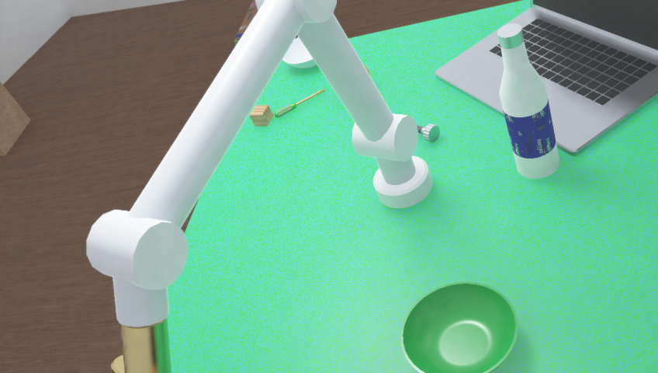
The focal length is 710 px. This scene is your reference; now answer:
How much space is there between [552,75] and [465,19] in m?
0.29

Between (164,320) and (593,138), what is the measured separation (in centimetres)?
65.5

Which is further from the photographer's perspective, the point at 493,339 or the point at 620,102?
the point at 620,102

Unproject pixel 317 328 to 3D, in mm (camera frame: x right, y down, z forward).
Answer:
(-15, 190, 949)

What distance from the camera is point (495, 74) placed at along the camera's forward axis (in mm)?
1192

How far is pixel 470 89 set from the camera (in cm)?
118.7

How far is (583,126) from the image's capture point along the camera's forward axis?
3.383 ft

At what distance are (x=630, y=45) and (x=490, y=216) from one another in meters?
0.39

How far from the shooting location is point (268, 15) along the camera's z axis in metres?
0.77

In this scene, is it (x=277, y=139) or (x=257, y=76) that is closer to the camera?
(x=257, y=76)

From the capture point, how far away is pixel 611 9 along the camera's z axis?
1.13m

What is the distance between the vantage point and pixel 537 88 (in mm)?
913

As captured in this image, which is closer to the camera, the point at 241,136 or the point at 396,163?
the point at 396,163

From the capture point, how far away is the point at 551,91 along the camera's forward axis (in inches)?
43.77

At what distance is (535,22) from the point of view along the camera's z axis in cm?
126.1

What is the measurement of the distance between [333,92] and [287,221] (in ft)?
1.08

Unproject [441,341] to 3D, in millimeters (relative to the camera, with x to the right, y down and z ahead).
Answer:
(138, 189, 861)
